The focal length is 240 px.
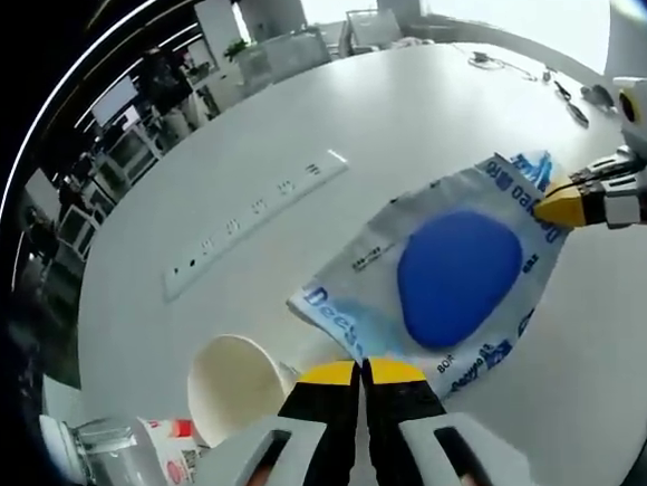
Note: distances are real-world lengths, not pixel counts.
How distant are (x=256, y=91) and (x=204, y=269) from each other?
1934mm

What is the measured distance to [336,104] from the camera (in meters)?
0.42

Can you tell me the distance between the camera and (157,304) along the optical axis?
0.841 feet

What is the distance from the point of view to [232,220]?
0.29 metres

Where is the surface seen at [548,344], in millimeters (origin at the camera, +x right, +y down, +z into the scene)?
(181, 81, 113)

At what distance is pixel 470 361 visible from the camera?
4.51 inches

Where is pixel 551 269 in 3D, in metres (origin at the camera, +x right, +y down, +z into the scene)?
(0.175, 0.017, 0.119)

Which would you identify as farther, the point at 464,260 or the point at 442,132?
the point at 442,132

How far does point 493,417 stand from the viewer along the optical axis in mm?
103

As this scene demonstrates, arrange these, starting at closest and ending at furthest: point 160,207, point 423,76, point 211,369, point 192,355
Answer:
point 211,369, point 192,355, point 160,207, point 423,76

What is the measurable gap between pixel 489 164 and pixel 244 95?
2247mm

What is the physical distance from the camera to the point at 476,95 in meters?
0.35

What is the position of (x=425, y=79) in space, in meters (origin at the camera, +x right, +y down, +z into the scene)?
(0.227, -0.400, 0.433)

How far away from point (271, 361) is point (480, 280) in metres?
0.14

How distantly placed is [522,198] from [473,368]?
13.9 cm

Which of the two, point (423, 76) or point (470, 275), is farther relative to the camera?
point (423, 76)

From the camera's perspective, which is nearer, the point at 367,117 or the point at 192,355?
the point at 192,355

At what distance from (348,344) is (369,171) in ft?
0.70

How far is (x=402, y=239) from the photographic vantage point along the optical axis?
0.482 ft

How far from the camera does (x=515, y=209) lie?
14.3 centimetres

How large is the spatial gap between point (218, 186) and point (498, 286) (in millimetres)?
393

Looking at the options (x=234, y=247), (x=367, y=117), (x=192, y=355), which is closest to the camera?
(x=192, y=355)

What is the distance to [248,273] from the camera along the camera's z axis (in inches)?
9.36
